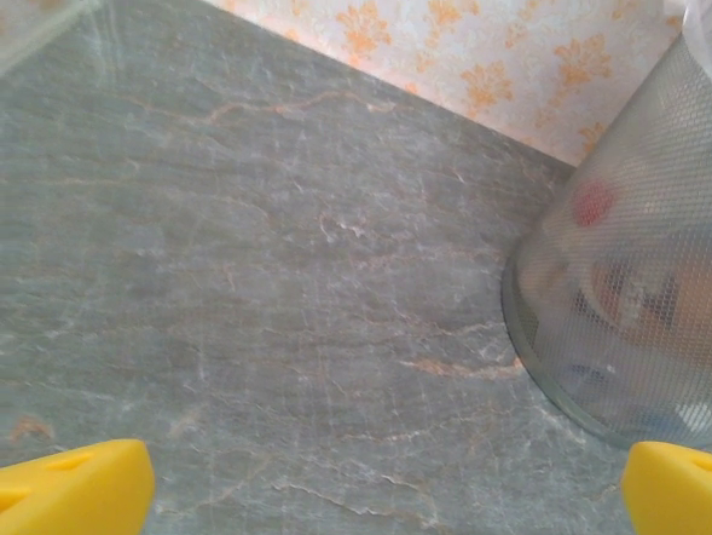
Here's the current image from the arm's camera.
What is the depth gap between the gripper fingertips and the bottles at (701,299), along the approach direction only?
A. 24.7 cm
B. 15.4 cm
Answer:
B
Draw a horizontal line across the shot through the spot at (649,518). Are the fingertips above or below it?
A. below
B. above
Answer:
B
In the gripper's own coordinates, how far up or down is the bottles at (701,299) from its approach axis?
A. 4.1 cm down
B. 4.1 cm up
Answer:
A
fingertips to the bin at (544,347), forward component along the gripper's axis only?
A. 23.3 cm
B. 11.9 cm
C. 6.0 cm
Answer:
A
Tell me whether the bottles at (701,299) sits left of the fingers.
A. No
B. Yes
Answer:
A
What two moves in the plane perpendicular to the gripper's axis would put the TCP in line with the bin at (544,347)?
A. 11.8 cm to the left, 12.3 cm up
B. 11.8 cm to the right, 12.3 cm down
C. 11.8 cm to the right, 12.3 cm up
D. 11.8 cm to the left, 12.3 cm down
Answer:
B
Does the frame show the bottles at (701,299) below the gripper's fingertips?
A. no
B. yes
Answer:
A
